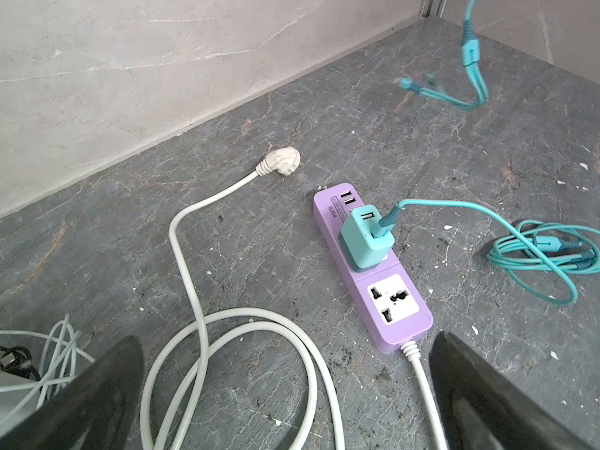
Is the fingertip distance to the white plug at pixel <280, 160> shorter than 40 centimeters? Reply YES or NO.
YES.
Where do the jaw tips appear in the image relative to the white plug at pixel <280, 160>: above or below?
Below.
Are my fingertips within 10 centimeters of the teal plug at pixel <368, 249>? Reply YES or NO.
NO.
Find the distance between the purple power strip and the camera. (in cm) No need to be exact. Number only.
24
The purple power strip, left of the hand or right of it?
right
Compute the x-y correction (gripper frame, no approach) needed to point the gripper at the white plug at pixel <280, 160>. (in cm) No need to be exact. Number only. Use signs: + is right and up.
[-1, -5]
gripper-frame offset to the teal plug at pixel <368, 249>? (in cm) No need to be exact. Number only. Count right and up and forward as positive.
[7, -6, 13]
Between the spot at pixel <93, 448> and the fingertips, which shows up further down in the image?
The spot at pixel <93, 448>.
